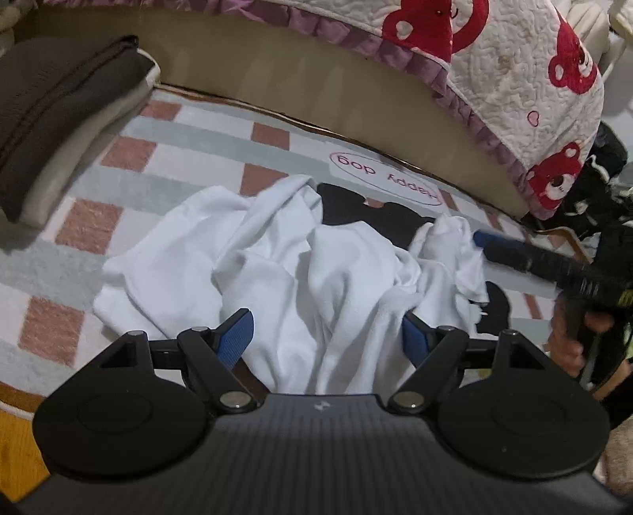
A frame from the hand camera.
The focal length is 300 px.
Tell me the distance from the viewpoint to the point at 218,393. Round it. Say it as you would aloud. six centimetres
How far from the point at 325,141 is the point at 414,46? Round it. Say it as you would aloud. twenty-five centimetres
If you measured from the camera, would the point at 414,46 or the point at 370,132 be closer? the point at 414,46
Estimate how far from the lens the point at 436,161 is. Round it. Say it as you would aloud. sixty-five centimetres
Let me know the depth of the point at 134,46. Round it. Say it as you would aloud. thirty centimetres
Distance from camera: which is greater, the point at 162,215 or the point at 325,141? the point at 325,141
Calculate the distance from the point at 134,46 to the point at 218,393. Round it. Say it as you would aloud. forty-nine centimetres
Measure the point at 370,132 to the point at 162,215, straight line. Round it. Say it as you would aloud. forty-six centimetres
